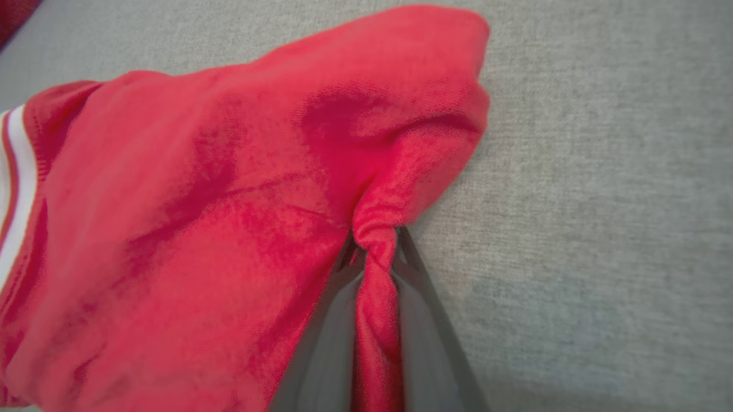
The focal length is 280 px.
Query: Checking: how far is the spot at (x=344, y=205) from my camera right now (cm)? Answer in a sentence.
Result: The distance between the lens and the spot at (x=344, y=205) is 9.2 centimetres.
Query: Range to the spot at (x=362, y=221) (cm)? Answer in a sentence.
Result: Along the camera's viewing axis, the spot at (x=362, y=221) is 8.5 centimetres out.
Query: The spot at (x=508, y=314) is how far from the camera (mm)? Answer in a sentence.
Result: The spot at (x=508, y=314) is at a depth of 84 millimetres.
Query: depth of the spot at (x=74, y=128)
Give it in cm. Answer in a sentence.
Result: Seen from the camera, the spot at (x=74, y=128) lies at a depth of 12.7 centimetres.
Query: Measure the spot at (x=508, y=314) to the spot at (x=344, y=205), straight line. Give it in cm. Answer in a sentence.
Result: A straight line from the spot at (x=508, y=314) to the spot at (x=344, y=205) would be 6.0 centimetres long.
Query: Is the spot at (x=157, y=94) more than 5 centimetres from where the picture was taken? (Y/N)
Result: Y.
